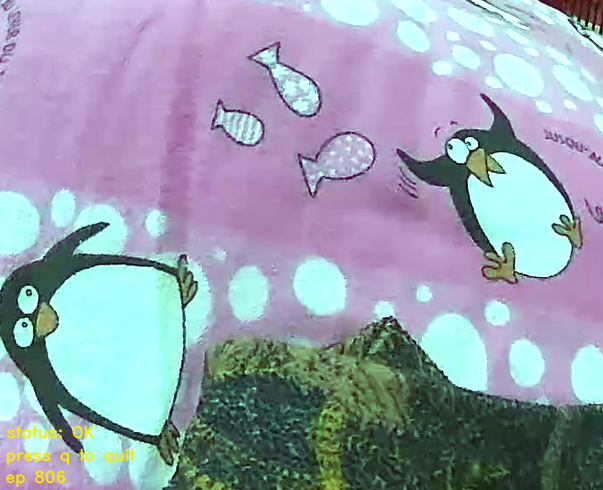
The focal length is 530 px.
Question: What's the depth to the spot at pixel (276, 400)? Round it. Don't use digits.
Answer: Ten centimetres.

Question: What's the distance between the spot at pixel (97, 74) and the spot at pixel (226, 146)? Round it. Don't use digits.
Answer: Four centimetres.

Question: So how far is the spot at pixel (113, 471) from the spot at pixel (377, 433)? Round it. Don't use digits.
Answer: Six centimetres.

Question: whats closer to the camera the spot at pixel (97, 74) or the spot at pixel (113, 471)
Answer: The spot at pixel (113, 471).

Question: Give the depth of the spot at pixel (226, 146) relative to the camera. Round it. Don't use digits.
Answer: Thirteen centimetres.

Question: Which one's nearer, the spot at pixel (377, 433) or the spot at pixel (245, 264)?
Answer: The spot at pixel (377, 433).

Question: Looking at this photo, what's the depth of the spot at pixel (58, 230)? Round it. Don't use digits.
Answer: Twelve centimetres.

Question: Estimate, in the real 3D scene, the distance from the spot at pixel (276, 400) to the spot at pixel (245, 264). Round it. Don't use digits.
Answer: Four centimetres.

